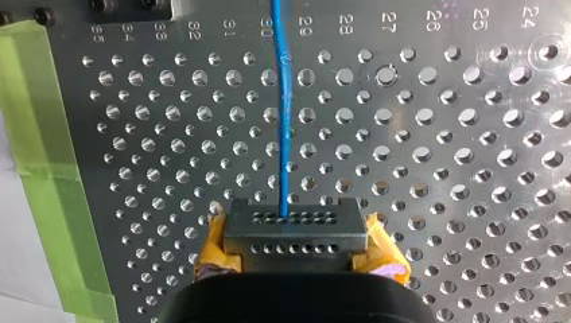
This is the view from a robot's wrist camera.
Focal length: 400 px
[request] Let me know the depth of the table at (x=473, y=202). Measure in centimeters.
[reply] 21.4
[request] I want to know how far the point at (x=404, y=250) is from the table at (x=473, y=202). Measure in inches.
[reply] 1.8
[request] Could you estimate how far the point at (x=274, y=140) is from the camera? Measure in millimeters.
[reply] 229
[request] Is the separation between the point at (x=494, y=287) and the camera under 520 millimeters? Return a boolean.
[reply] True
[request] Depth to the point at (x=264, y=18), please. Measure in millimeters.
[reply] 205
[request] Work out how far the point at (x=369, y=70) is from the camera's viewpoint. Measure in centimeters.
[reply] 20.2
